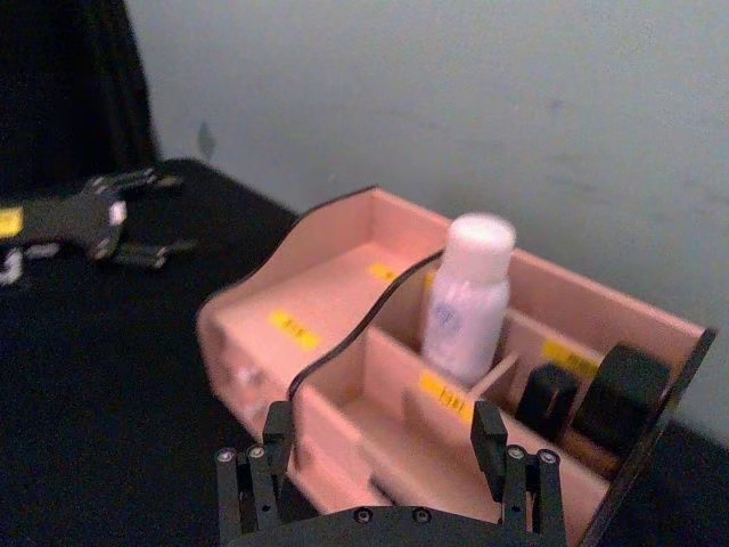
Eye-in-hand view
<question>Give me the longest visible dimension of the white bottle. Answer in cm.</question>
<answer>9.8 cm</answer>
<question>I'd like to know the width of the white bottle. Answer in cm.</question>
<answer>4.0 cm</answer>
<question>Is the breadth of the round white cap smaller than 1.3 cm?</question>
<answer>no</answer>
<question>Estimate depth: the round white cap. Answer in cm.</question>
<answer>22.8 cm</answer>
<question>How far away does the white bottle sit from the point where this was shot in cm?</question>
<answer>24.1 cm</answer>
